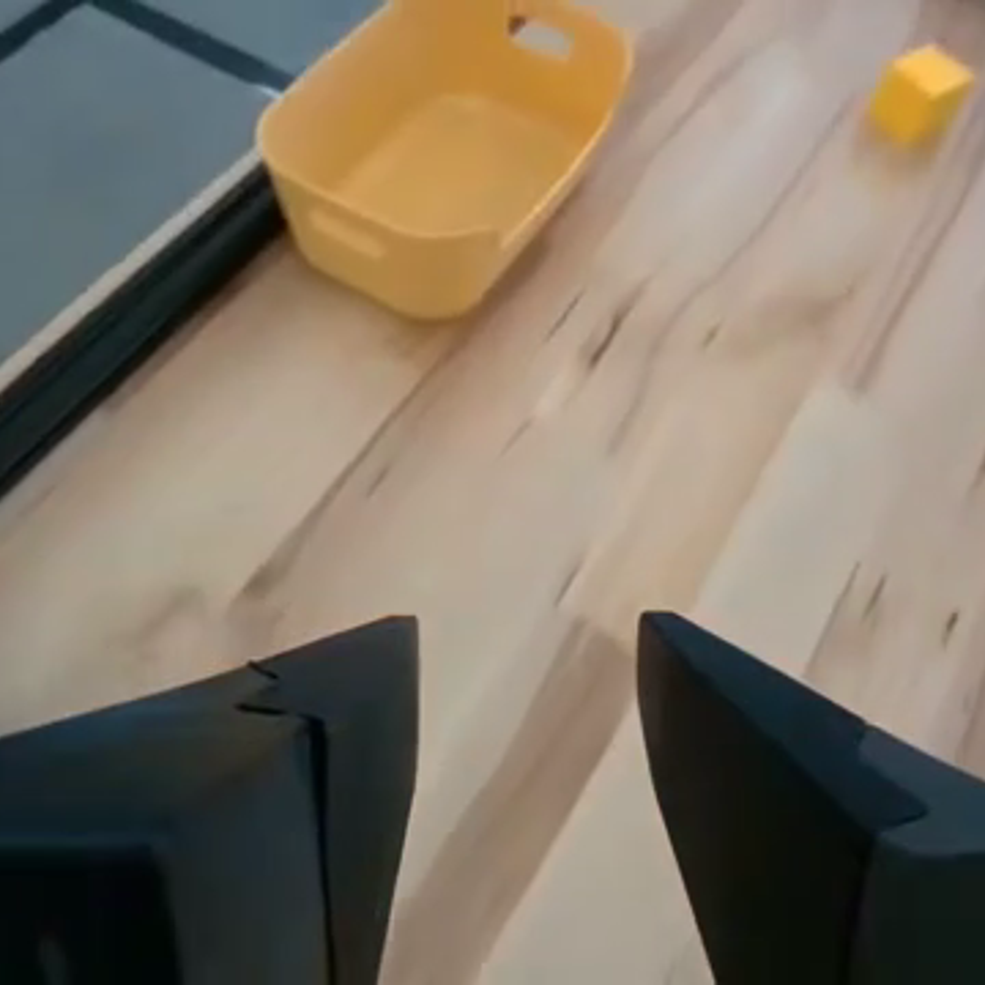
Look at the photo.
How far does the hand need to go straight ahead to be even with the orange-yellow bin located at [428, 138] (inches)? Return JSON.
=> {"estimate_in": 13.9}
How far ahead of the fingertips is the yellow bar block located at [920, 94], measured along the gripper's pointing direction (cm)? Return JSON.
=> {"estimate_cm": 35.9}
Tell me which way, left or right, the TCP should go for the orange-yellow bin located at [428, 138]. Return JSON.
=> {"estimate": "left"}
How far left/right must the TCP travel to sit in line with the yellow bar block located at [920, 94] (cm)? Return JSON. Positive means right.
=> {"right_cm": 21.2}
